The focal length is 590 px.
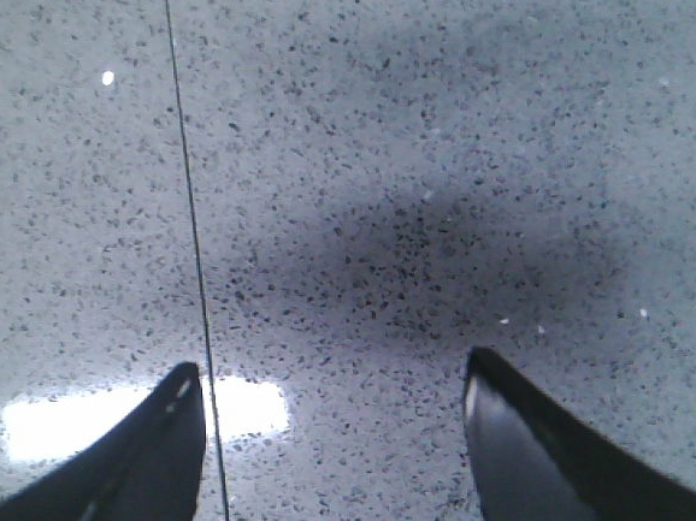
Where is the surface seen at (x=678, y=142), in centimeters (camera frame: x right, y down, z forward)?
(12.5, -4.5, 22.9)

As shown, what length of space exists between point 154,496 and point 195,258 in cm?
14.3

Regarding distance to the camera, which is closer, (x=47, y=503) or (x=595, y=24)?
(x=47, y=503)

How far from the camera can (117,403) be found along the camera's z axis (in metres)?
0.217

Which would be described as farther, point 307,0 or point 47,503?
point 307,0

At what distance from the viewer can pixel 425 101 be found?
0.733ft

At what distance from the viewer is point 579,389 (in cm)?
22.7

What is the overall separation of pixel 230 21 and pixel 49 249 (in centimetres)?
10.7

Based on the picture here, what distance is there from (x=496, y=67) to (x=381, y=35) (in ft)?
0.149

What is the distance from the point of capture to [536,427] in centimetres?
8.5

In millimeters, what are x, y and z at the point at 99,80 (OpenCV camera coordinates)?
(-92, -67, 215)

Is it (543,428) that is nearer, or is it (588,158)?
(543,428)

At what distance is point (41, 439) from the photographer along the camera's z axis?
215 mm

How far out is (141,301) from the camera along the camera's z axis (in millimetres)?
217

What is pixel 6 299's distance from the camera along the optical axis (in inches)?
8.41

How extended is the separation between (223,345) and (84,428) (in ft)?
0.189

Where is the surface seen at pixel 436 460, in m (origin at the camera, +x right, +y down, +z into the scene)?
(0.033, 0.074, 0.224)

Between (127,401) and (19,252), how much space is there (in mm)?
67

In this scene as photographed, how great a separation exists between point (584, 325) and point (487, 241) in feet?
0.158

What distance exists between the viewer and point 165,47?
217 mm

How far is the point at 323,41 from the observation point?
22.1cm
